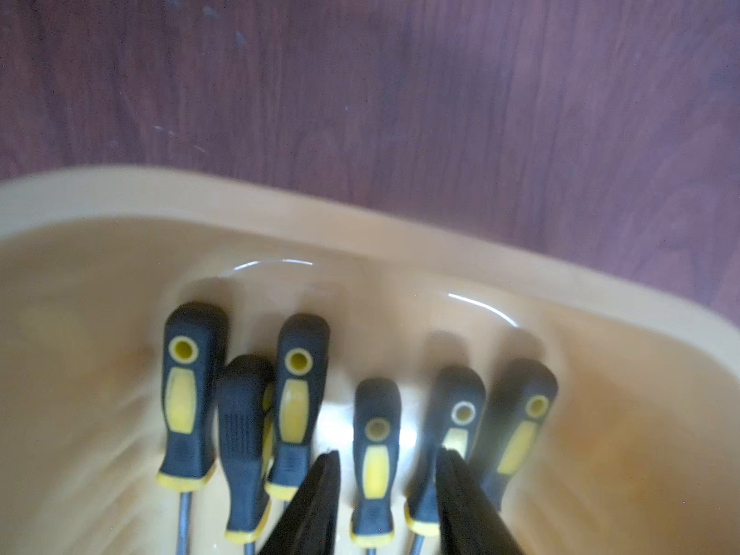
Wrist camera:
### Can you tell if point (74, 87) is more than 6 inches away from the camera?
No

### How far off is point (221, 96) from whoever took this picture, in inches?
4.0 inches

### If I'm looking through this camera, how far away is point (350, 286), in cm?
10.8 centimetres

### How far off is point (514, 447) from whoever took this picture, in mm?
100 millimetres

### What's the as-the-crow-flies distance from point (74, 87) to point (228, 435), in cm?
11.1 centimetres

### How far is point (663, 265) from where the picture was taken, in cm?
10.9 centimetres

